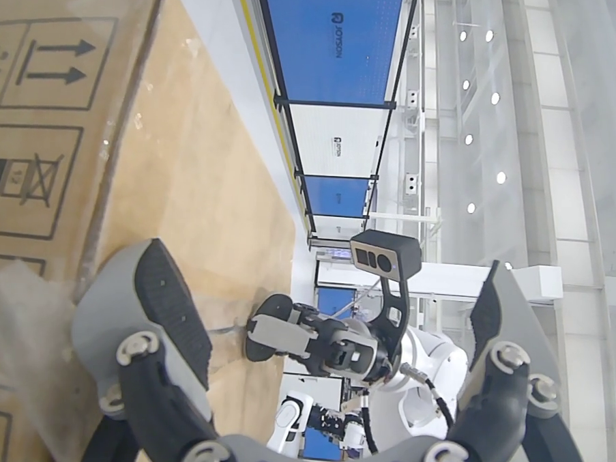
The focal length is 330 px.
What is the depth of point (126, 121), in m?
0.093
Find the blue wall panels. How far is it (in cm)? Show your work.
Pixel: (337, 27)
Opposite edges: (270, 13), (397, 19)
Apparent span = sqrt((397 - 270)^2 + (19 - 13)^2) = 127 px
Real span: about 89.3 cm
Depth = focal length * real span / apparent span = 330 * 89.3 / 127 = 232.0 cm
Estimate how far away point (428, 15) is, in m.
6.652
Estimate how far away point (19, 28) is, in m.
0.097
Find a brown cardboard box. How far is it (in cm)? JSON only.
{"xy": [179, 178], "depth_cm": 12.5}
